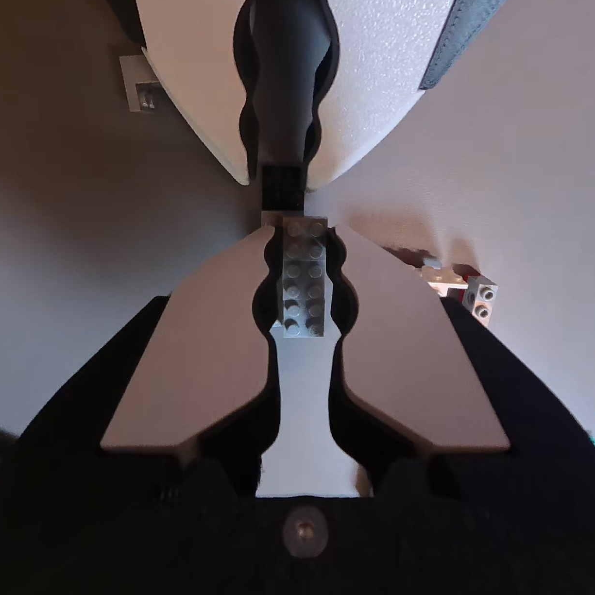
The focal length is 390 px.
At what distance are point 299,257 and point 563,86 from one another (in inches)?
4.69

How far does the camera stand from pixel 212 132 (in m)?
0.107

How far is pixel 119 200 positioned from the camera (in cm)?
14.5

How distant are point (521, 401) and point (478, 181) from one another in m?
0.107

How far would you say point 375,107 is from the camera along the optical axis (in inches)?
3.77

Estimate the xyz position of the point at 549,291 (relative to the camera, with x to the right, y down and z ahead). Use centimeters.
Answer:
(11.3, -0.5, 17.2)

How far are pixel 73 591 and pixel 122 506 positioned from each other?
0.012 metres

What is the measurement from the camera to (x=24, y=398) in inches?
6.93

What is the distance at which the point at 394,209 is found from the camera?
6.02 inches

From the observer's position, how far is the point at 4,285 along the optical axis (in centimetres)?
15.5

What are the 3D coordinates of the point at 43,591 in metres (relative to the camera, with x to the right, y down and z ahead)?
(-0.029, 0.033, 0.049)

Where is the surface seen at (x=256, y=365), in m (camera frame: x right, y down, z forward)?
(-0.008, 0.012, 0.080)

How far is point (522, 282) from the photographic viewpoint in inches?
6.69

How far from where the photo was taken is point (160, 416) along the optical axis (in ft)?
0.233

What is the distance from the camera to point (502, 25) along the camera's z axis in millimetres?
128
